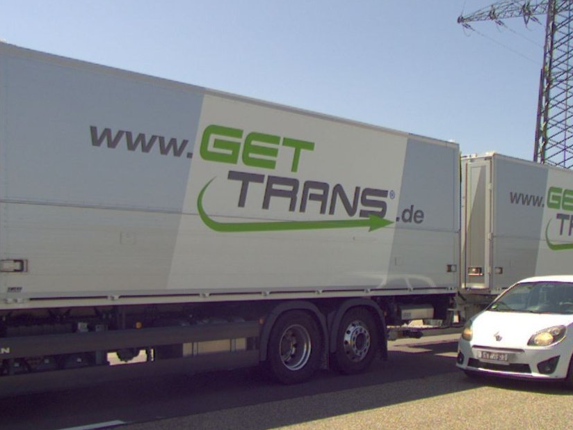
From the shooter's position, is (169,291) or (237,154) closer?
(169,291)

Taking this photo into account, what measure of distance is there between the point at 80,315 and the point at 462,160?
8304 mm

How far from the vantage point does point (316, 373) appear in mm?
10110

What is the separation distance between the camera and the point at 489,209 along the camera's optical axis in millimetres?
12880

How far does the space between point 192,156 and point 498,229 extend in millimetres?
6637

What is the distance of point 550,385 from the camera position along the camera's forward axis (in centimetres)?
926

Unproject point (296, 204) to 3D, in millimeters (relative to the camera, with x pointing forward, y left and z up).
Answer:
(9297, -122, 132)

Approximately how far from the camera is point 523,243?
531 inches

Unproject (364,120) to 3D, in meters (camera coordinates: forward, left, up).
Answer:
(10.25, -1.12, 1.30)

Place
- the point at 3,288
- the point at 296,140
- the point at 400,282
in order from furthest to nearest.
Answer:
the point at 400,282
the point at 296,140
the point at 3,288

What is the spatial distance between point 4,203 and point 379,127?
5.90m

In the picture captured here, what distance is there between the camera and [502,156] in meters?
13.1

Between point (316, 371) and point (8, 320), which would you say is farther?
point (316, 371)

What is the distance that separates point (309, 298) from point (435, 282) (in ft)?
8.18

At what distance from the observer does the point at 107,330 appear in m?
7.95

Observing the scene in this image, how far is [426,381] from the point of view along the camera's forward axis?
31.0ft

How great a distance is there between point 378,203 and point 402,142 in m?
1.09

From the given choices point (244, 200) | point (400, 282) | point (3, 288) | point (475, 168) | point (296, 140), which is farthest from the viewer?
point (475, 168)

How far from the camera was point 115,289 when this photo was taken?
728cm

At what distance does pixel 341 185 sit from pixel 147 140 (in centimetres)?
329

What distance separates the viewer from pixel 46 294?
6.73 meters

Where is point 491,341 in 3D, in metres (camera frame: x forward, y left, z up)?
(9.43, -2.75, -1.66)

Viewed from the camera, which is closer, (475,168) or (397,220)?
(397,220)
